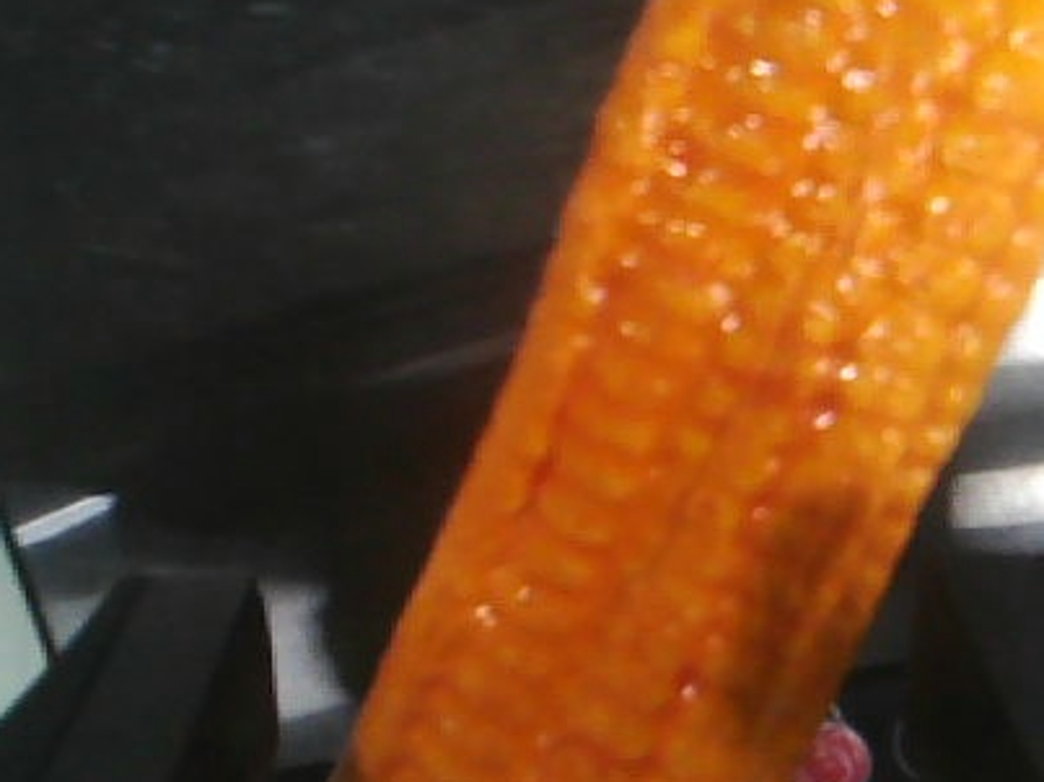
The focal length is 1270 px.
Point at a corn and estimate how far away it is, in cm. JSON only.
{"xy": [845, 128], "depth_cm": 9.7}
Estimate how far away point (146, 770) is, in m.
0.085
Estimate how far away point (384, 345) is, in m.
0.145
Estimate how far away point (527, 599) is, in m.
0.108
